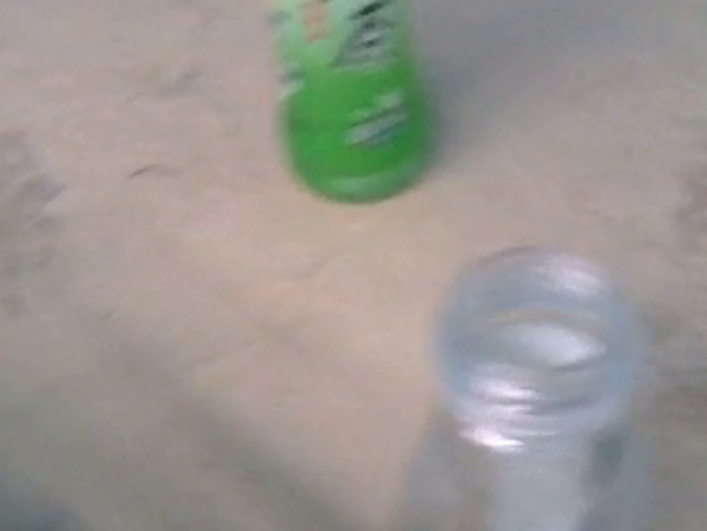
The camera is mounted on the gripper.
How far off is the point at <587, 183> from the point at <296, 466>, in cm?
approx. 19.0 cm

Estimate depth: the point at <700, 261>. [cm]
approx. 42.0 cm

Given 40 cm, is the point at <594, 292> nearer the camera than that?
yep

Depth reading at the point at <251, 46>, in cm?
approx. 56.5 cm

